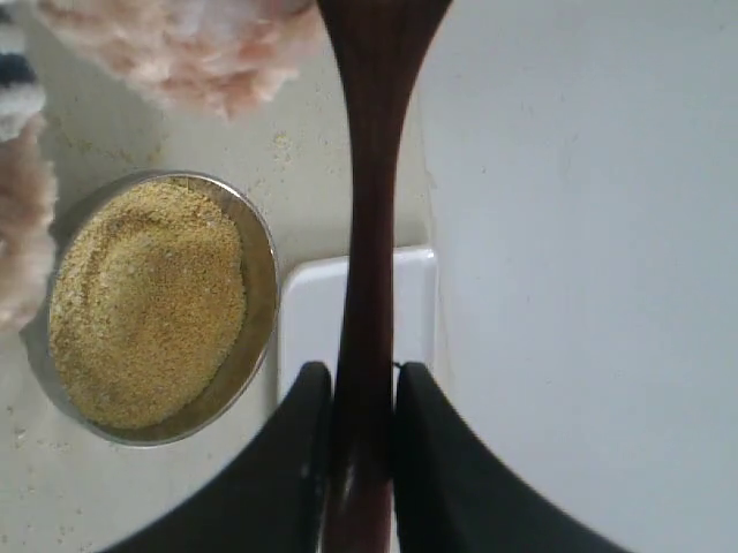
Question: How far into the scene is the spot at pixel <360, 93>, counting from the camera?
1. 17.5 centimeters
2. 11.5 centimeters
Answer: 2

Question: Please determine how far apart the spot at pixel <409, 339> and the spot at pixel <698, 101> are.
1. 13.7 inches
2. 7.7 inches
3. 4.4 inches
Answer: 1

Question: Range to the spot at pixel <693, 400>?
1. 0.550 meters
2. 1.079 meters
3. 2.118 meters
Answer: 1

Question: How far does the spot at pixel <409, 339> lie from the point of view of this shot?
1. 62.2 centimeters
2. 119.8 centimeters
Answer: 1

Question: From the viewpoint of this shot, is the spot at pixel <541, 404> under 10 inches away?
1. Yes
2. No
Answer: 2

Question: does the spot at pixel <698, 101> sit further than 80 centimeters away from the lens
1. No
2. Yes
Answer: 1

